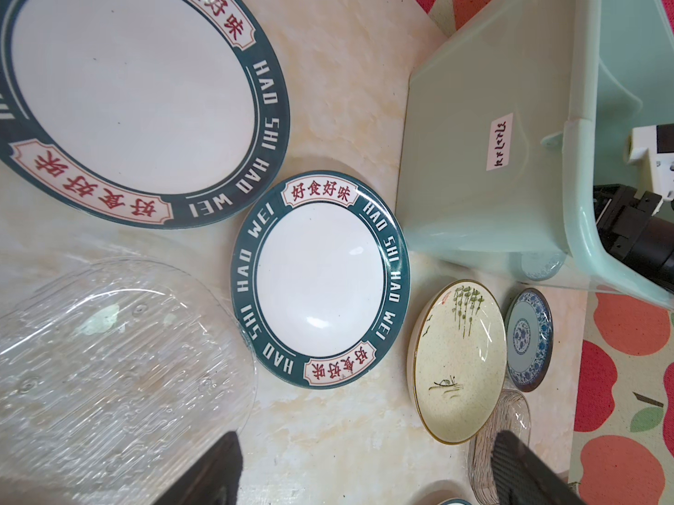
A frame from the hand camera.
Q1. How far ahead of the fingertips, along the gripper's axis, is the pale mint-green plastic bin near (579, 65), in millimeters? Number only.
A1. 156

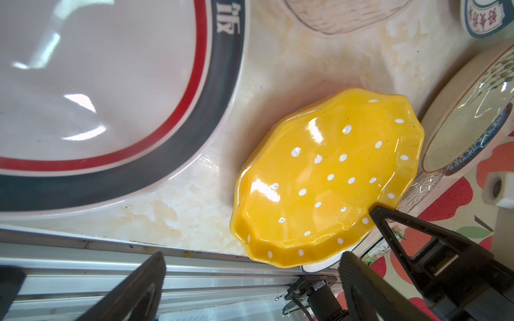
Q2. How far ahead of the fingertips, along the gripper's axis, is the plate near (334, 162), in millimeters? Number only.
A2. 92

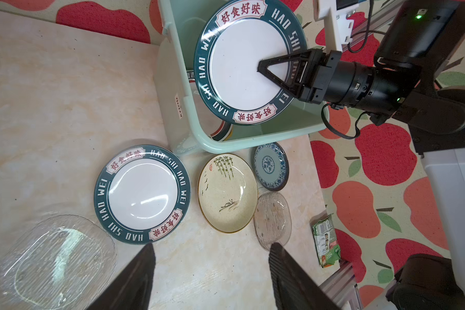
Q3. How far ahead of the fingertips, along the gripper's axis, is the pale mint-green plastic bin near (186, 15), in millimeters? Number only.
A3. 313

